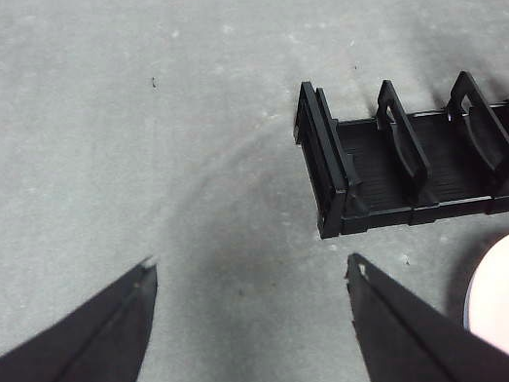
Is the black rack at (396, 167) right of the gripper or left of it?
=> My answer: right.
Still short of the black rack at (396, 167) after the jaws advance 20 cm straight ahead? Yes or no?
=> yes
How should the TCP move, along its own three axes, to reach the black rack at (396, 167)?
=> It's 13.7 cm to the right, 8.2 cm down and 29.5 cm forward in the gripper's frame.
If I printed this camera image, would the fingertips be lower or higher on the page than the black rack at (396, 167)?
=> In the camera image, the fingertips appear lower than the black rack at (396, 167).
